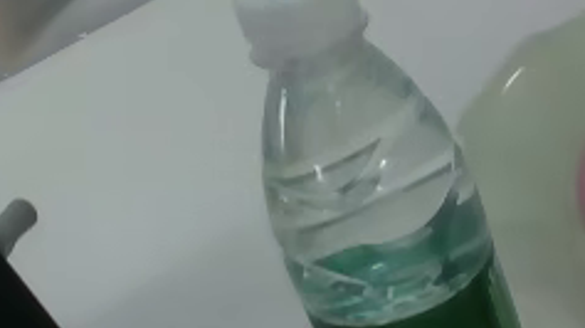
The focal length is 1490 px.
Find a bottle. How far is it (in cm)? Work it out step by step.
Position in the image: (373, 203)
Edges: (288, 272), (481, 201)
Size in pixels = √((481 - 288)² + (272 - 201)²) = 206 px
Real size ≈ 5.8 cm
Depth = focal length · real size / size in pixels = 1490 · 5.8 / 206 = 42.0 cm
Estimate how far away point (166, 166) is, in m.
0.740
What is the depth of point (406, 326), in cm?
42.0
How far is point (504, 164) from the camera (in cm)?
55.9
